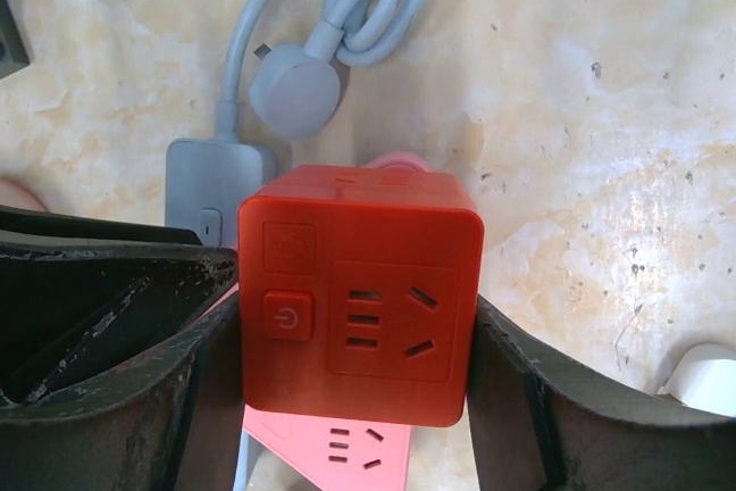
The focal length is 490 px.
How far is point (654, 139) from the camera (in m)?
0.195
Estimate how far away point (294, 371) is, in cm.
12.4
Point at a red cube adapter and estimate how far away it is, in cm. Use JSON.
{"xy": [360, 238], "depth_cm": 11.5}
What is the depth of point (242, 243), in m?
0.118
